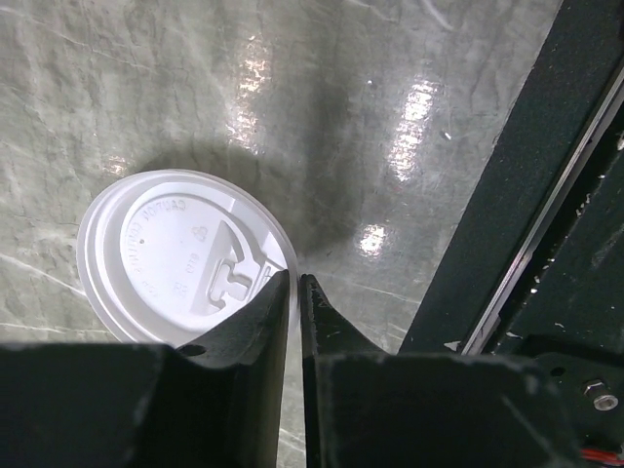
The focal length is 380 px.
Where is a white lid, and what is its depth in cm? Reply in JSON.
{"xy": [178, 248], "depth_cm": 16.1}
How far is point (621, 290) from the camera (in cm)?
15.8
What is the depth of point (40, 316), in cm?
19.1
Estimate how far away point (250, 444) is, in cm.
6.4
